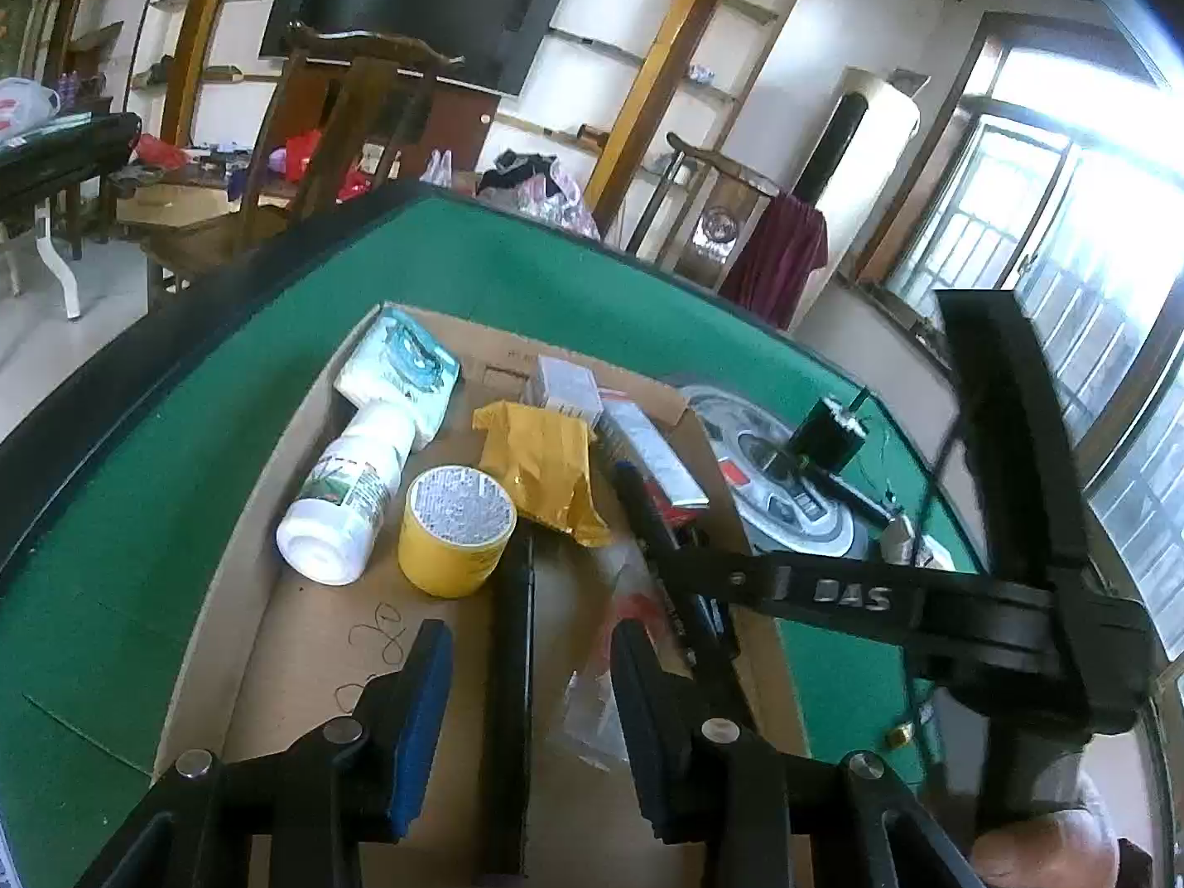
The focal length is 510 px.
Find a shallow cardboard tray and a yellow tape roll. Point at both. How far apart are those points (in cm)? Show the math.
Shallow cardboard tray: at (293, 610), depth ≈ 15.8 cm
Yellow tape roll: at (454, 531), depth ≈ 16.3 cm
Offset in the image plane ≈ 6.3 cm
Depth offset = 16.3 − 15.8 = 0.5 cm
Total distance = √(offset in the image plane² + depth offset²) = √(6.3² + 0.5²) = 6.3 cm
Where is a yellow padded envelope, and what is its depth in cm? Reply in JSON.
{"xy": [546, 465], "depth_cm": 21.0}
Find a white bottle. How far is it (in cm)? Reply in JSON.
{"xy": [351, 494], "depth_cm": 16.0}
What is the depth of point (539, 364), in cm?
26.2
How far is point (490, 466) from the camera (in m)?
0.211
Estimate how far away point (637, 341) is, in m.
0.419
